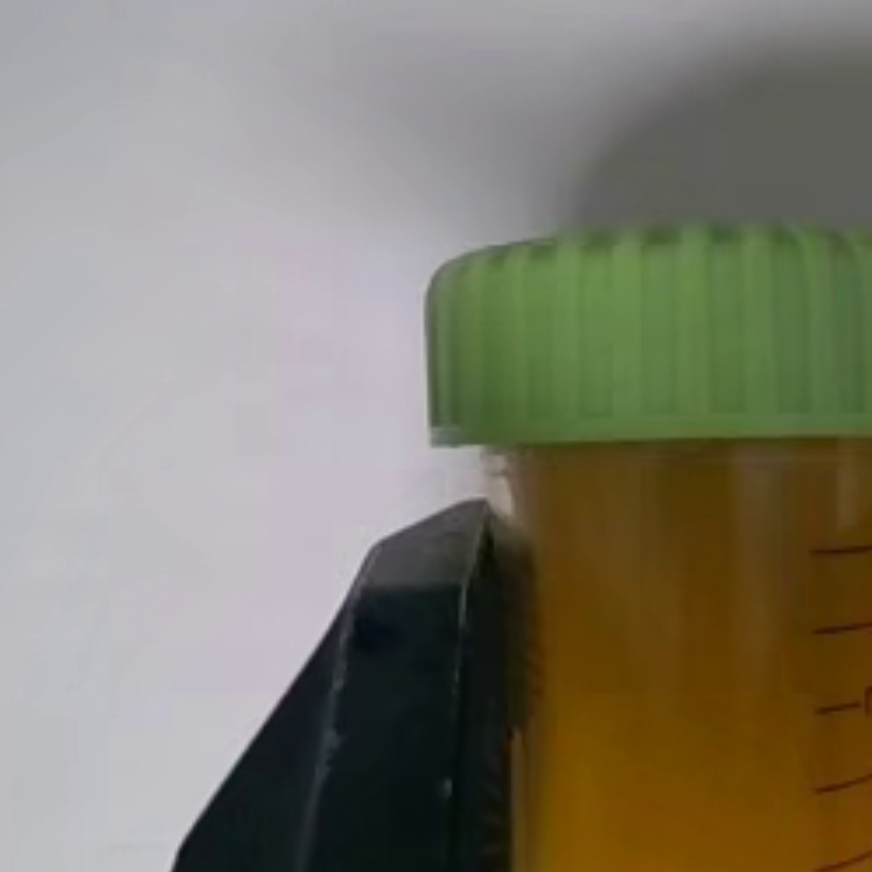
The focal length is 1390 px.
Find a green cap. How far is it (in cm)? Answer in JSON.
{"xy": [695, 341], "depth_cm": 7.8}
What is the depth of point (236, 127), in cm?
11.9
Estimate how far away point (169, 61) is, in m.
0.120
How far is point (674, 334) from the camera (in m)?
0.079
